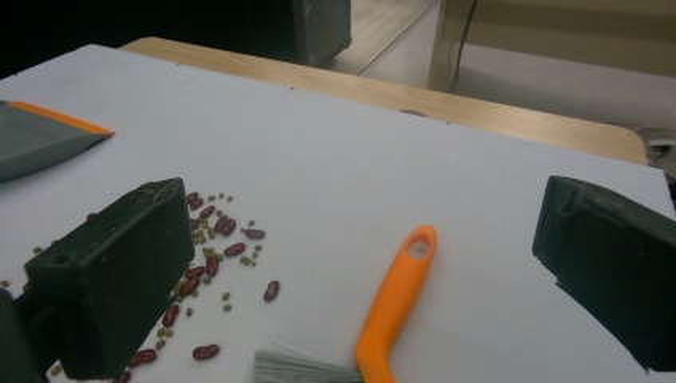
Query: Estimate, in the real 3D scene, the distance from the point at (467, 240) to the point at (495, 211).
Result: Approximately 0.043 m.
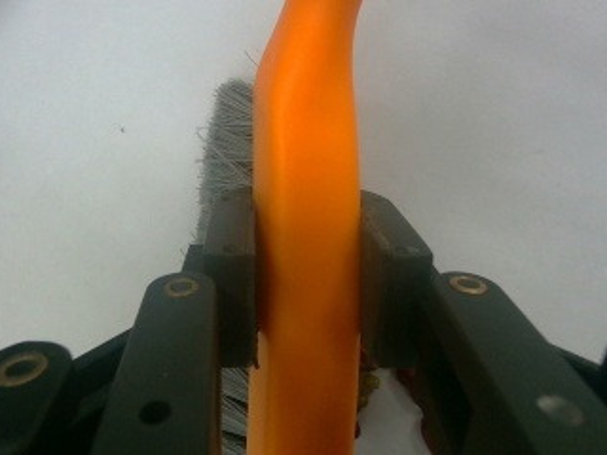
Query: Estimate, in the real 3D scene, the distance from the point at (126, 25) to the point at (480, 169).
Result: Approximately 0.148 m.
